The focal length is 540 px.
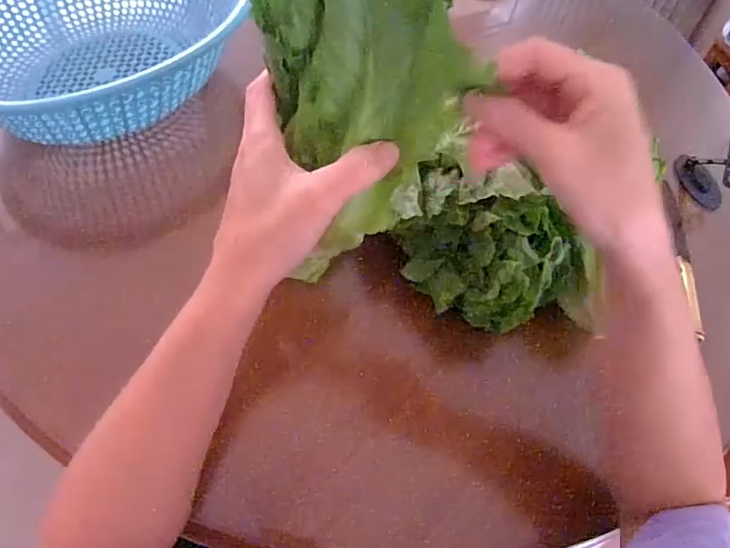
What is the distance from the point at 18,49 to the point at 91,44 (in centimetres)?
9.0

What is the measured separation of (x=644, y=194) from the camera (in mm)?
229

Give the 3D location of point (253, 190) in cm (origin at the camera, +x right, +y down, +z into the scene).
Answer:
(-5.9, -4.5, 28.0)

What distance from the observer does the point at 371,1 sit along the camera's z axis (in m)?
0.247

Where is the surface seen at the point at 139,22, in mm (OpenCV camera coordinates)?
(-247, -299, 531)

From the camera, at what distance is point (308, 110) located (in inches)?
11.47

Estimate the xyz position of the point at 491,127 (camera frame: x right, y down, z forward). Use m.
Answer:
(0.067, -0.075, 0.263)

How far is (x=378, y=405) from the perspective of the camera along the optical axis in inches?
19.58

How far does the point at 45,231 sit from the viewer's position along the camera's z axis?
0.476 m

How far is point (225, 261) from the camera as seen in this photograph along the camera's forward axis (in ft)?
0.909

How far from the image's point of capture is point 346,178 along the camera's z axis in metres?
0.279

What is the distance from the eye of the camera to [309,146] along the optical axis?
0.302 metres

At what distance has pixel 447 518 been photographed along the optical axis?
484mm
